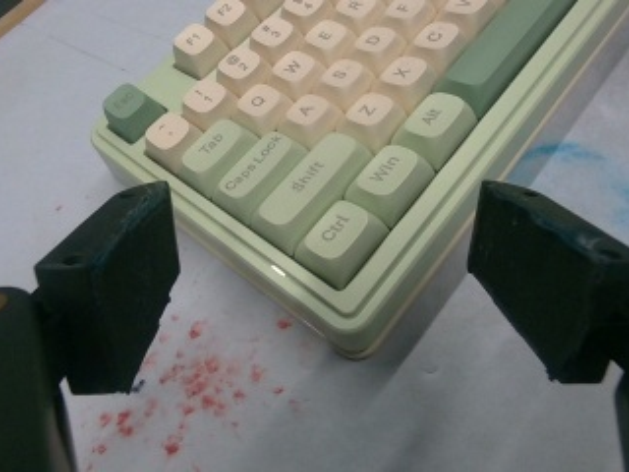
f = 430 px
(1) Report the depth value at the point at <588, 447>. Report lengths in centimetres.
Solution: 10.2 centimetres
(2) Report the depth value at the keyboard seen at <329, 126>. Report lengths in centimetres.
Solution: 14.1 centimetres
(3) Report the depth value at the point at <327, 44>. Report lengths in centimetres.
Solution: 15.6 centimetres
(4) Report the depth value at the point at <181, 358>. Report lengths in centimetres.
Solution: 14.1 centimetres
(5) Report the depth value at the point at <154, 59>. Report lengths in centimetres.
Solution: 24.2 centimetres
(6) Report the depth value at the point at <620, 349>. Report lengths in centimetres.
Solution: 7.3 centimetres
